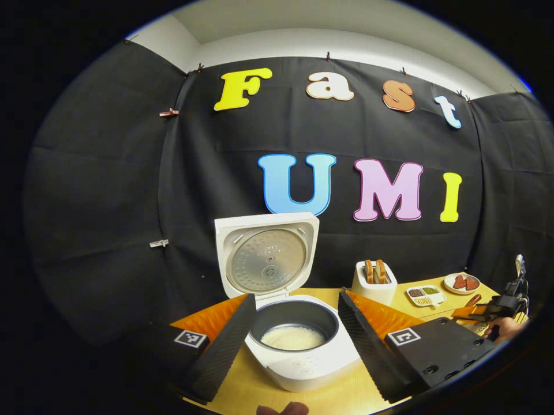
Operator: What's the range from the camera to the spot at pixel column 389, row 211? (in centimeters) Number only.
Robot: 71.8
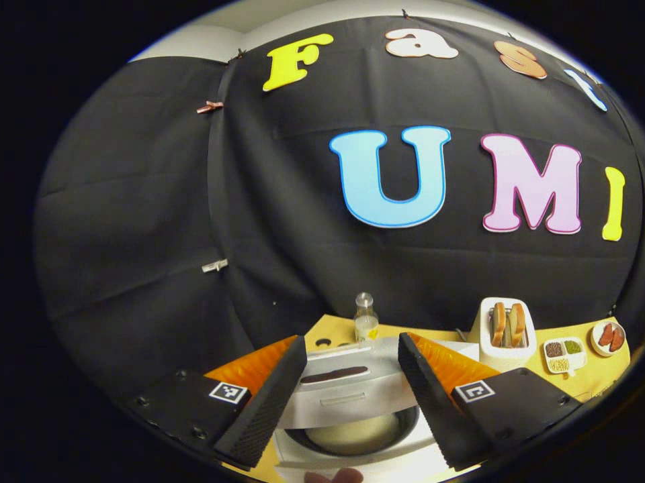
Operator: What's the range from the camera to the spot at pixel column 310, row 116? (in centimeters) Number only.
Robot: 55.6
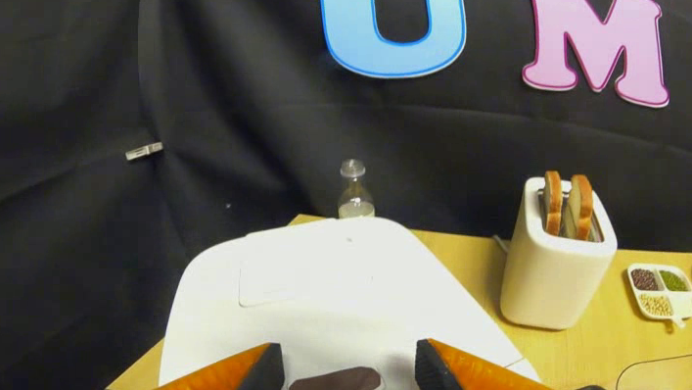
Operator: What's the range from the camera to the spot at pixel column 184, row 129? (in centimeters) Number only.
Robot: 75.5
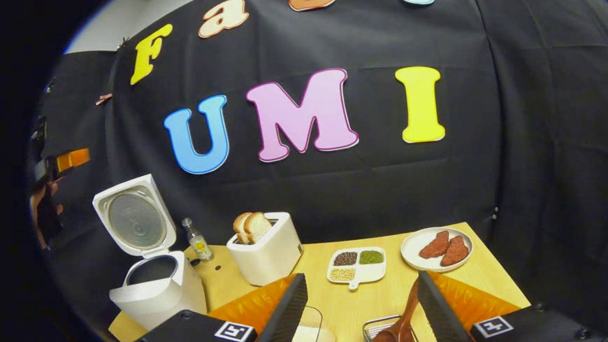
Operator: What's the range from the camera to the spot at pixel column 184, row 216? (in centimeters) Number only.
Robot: 90.9
